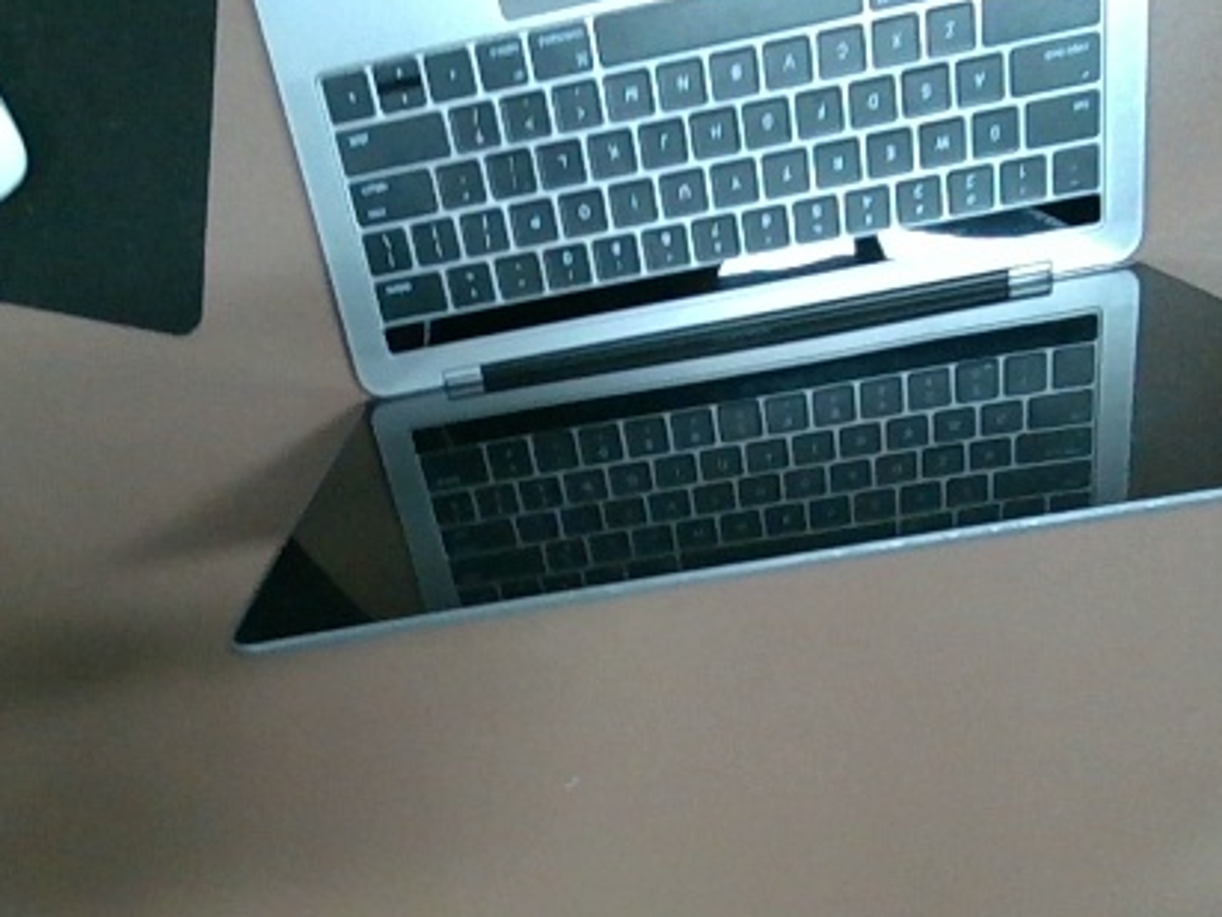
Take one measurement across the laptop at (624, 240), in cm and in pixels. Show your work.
True size ≈ 30.6 cm
Endpoints: (321, 240), (1137, 240)
Size in pixels = 1137 − 321 = 816 px
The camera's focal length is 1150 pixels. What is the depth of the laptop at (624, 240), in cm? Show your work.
Distance from the camera = focal length × true size ÷ size in pixels = 1150 × 30.6 ÷ 816 = 43.1 cm
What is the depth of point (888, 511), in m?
0.284
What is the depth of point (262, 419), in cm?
47.4
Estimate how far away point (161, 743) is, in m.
0.547
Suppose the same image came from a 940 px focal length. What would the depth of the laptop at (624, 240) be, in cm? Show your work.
Distance from the camera = focal length × true size ÷ size in pixels = 940 × 30.6 ÷ 816 = 35.2 cm
